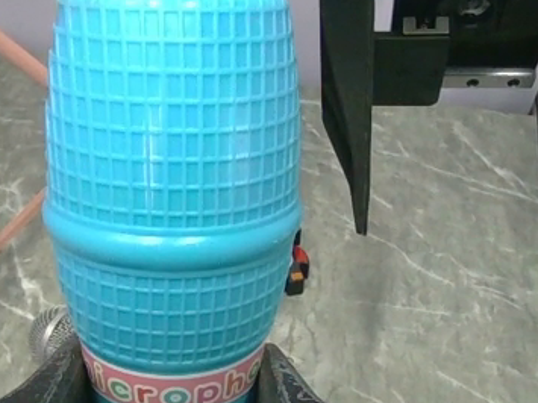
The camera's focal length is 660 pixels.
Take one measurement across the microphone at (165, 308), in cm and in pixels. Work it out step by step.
Real size ≈ 3.6 cm
Edge pixels: (67, 308), (276, 308)
Size in pixels = 276 - 67 = 209 px
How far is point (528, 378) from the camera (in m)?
0.493
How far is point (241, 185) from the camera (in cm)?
10.0
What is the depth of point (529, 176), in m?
0.649
